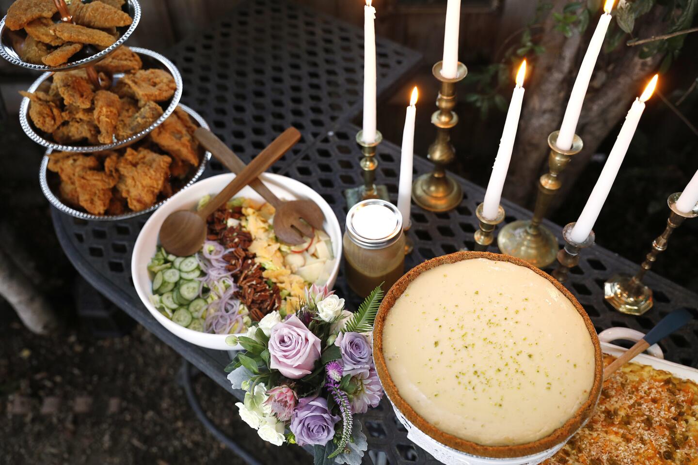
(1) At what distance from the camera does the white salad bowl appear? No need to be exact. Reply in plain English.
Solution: Roughly 116cm.
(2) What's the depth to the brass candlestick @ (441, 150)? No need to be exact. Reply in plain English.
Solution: The depth is 115cm.
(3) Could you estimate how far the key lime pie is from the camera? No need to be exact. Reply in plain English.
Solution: The key lime pie sits about 88cm away.
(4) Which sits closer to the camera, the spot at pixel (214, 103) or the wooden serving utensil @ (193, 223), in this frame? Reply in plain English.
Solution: The nearer one is the wooden serving utensil @ (193, 223).
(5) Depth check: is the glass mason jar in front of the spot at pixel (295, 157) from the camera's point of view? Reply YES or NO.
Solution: YES
